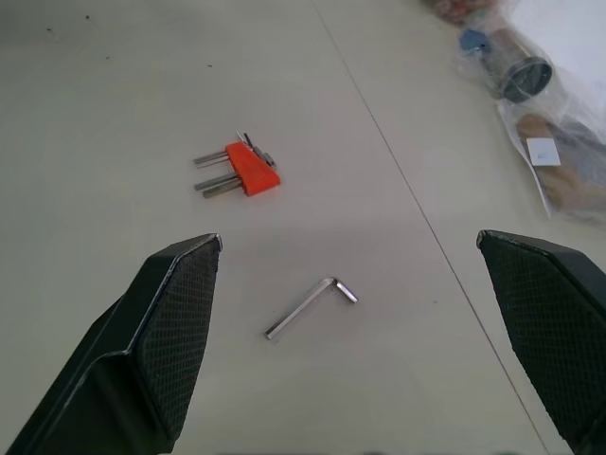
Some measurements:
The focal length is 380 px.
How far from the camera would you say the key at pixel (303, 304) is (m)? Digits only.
0.265
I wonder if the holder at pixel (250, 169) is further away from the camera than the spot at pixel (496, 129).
No
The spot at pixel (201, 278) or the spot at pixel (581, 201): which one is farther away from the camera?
spot at pixel (581, 201)
